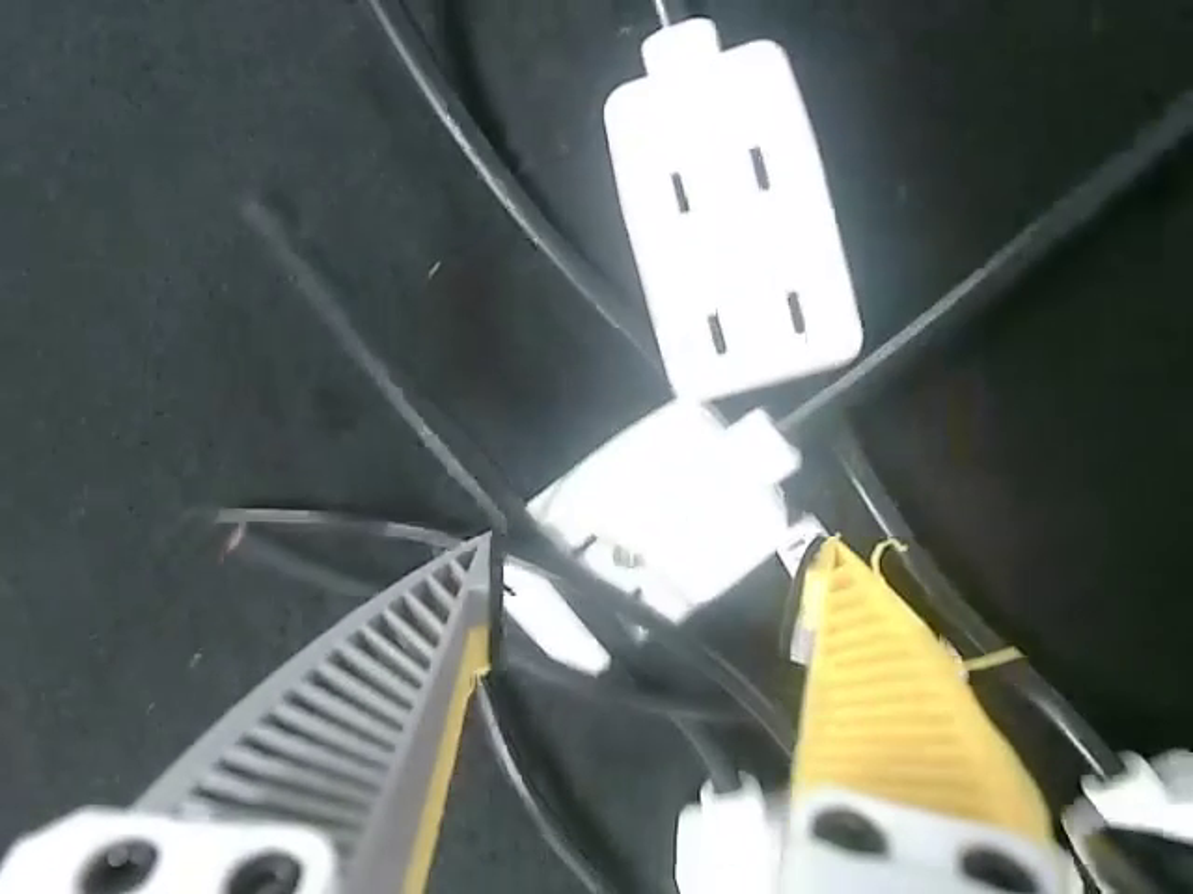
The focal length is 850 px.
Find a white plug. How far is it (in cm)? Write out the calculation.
Position in the image: (662, 494)
Endpoints: (597, 571), (777, 429)
Size in pixels = sqrt((777 - 597)^2 + (571 - 429)^2) = 229 px
True size: about 3.8 cm
Depth = focal length * true size / size in pixels = 850 * 3.8 / 229 = 14.1 cm
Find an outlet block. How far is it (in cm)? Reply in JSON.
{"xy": [737, 205], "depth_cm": 13.9}
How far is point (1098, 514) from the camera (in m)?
0.14
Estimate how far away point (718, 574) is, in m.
0.14
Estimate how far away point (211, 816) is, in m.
0.08
